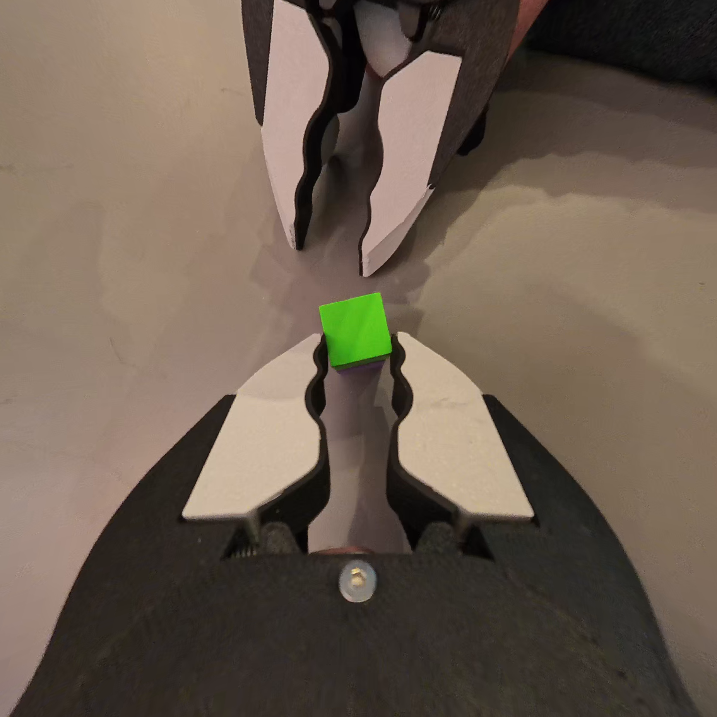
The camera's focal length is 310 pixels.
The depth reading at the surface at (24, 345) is 182mm.
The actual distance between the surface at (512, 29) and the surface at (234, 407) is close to 146mm.
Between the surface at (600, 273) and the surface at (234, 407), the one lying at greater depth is the surface at (600, 273).
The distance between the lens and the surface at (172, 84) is 200mm.
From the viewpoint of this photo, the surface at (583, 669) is 40mm away.
